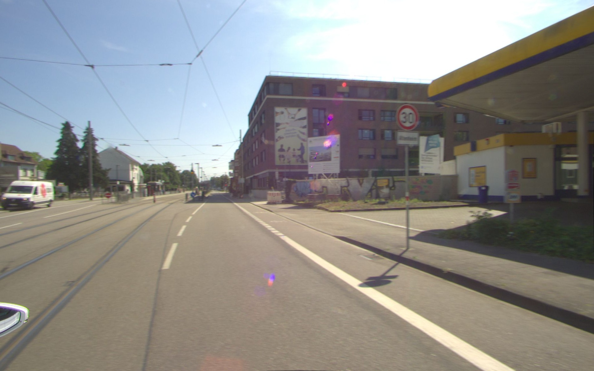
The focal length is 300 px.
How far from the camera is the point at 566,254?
19.9 feet

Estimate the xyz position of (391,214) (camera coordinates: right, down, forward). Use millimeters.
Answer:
(4895, 1157, 15744)

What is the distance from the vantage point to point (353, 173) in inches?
1868

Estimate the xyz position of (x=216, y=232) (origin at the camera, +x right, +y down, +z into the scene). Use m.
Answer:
(-2.87, 1.43, 10.82)

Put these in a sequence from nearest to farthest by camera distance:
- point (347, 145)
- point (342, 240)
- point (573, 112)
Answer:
point (342, 240) < point (573, 112) < point (347, 145)

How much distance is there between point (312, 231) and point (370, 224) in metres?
2.76

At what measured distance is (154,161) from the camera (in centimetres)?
7433

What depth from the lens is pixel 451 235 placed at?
894cm

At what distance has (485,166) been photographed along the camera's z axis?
17.9 meters

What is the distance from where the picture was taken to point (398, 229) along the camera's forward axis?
37.4ft

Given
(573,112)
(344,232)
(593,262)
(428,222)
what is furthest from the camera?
(573,112)

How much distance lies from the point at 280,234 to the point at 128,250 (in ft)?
15.4

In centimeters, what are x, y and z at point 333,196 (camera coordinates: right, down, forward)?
(290, 42, 2449)

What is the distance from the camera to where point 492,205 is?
1614 centimetres

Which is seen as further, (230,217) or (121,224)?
(230,217)

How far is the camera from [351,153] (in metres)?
47.3

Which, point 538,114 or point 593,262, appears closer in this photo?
point 593,262

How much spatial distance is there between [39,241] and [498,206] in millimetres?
19344

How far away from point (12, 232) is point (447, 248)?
1549 centimetres

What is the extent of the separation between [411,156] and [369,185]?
3216cm

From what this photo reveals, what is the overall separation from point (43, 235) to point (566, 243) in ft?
49.4

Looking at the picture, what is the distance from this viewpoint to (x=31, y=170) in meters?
74.9

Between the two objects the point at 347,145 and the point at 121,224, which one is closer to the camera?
the point at 121,224
